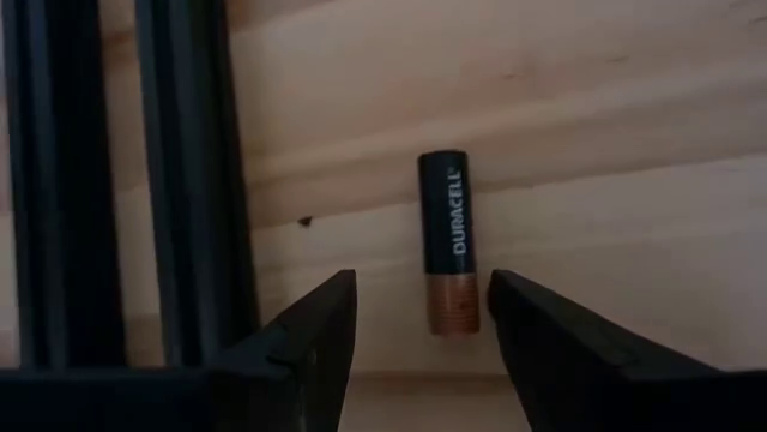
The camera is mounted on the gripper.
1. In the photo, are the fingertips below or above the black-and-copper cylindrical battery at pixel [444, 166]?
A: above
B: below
B: below
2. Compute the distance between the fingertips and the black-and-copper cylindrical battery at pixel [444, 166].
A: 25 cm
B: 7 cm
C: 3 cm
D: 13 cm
C: 3 cm
